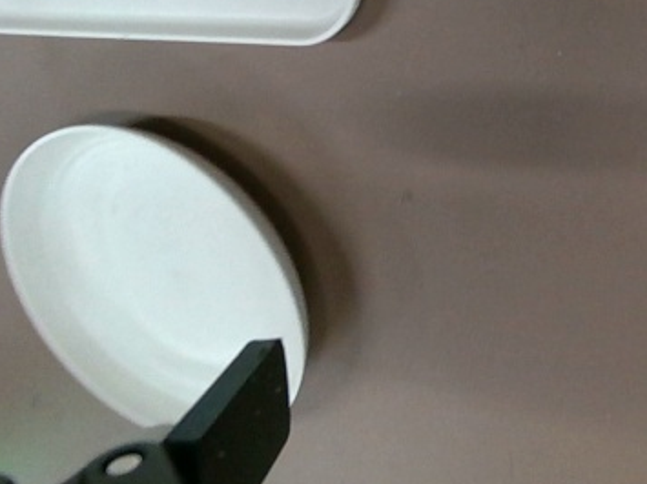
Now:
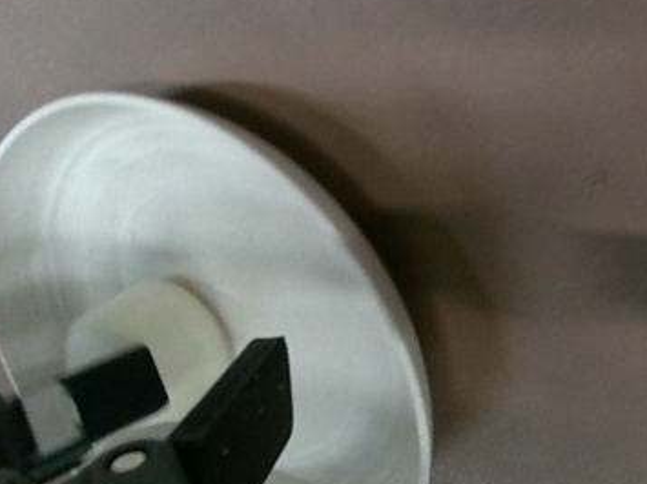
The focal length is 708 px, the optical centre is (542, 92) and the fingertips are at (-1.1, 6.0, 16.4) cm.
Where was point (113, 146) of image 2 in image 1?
[99, 153]
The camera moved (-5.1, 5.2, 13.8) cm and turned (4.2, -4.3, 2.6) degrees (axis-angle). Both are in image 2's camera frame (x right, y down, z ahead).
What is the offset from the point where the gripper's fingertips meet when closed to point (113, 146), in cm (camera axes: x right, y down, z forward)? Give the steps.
Match in image 1: (99, 153)
Lens distortion: small
Corrected for the turn = (99, 153) rotated by (-4.2, 4.3, -2.6) degrees = (170, 220)
Disparity in y = 220 − 146 = 74 px
Pixels from centre = 220 − 92 = 128 px
Depth = (focal length × move down − pixels from centre × move ahead) / disparity = (708 × 5.2 − 128 × 13.8) / 74 = (3681.6 − 1766.4) / 74 = 1915.2 / 74 = 25.9 cm
Right of the camera ≈ -15.9 cm
Down from the camera ≈ 2.0 cm
Offset = (right, down, depth) − fingertips = (-15.9, 2.0, 25.9) − (-1.1, 6.0, 16.4) = (-14.8, -4.0, 9.5) cm
Between the fingers? no
